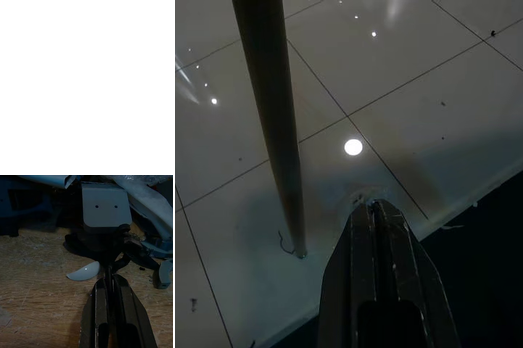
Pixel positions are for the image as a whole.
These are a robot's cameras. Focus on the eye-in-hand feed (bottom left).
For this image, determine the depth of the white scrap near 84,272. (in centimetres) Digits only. 13.2
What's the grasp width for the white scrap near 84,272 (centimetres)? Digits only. 1.2
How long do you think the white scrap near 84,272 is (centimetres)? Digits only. 2.8
